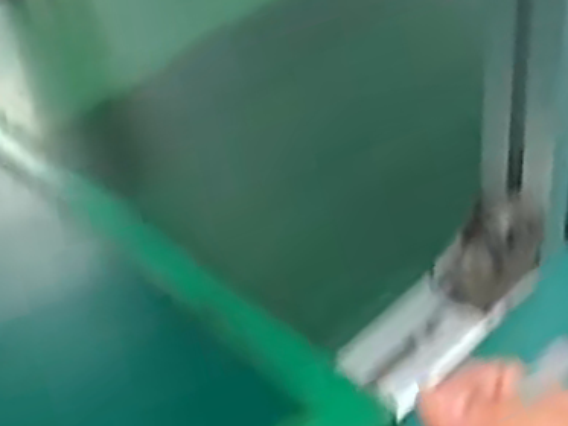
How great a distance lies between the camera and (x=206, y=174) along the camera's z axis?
2.514ft

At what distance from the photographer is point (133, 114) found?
774mm

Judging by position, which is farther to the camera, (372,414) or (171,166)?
(171,166)

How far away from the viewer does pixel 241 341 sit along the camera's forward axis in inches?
19.70

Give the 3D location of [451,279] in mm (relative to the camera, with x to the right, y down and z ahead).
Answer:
(79, 31, 514)

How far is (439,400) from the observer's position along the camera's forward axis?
357mm

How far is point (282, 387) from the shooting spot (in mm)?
473

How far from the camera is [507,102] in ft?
1.56

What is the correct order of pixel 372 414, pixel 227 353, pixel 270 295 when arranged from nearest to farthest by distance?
pixel 372 414 → pixel 227 353 → pixel 270 295

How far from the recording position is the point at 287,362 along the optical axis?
48.2 centimetres

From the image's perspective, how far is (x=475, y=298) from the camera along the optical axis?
20.26 inches

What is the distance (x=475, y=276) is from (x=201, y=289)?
0.13 metres

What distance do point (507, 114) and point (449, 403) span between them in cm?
16.9

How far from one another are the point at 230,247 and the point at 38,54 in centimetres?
19.2

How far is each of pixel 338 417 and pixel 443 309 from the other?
0.294 feet

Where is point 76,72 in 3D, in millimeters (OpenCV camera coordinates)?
(-148, -102, 796)

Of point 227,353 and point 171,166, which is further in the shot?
point 171,166

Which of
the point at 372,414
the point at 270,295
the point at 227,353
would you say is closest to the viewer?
the point at 372,414

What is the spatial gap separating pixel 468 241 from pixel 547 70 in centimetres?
10.2

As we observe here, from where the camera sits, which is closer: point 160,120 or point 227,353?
point 227,353

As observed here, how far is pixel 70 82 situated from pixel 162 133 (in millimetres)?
81

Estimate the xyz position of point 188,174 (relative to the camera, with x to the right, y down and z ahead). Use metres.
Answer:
(-0.066, -0.027, 0.769)

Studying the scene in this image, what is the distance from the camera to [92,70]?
80.0 cm
